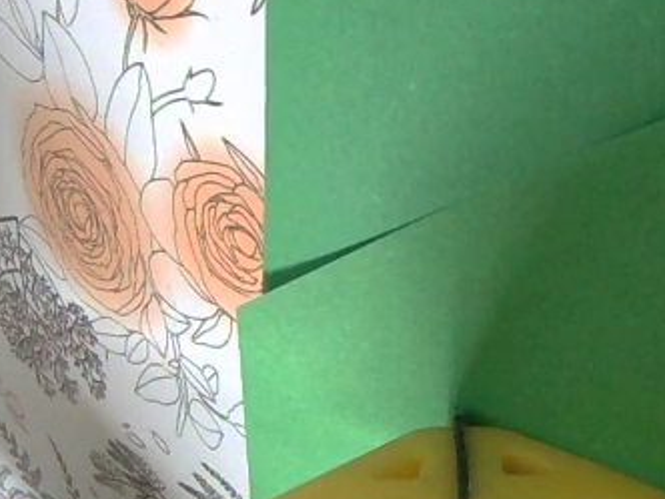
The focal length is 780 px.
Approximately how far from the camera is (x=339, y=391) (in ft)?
0.345

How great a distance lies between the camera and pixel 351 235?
0.301ft

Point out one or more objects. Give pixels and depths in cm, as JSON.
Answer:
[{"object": "green paper", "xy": [607, 49], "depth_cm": 6.1}]

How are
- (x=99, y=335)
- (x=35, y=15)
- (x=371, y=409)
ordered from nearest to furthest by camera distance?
(x=371, y=409) → (x=35, y=15) → (x=99, y=335)

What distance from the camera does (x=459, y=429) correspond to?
8.8 centimetres

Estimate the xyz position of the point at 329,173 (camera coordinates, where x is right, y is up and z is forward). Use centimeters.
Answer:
(0.0, 0.9, 9.0)

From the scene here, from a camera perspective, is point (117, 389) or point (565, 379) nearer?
point (565, 379)

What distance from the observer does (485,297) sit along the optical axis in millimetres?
81

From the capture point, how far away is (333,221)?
9.3 centimetres

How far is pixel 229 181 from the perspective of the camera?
0.354 feet

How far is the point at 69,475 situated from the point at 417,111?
0.530 feet

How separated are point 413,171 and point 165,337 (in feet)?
0.238

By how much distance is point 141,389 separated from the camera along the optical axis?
156 mm

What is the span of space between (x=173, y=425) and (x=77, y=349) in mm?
31

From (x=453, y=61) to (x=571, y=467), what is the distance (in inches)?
1.64

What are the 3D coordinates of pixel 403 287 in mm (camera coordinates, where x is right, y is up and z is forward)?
(8, -4, 89)

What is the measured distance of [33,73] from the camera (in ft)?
0.446

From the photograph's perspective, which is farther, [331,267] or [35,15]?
[35,15]
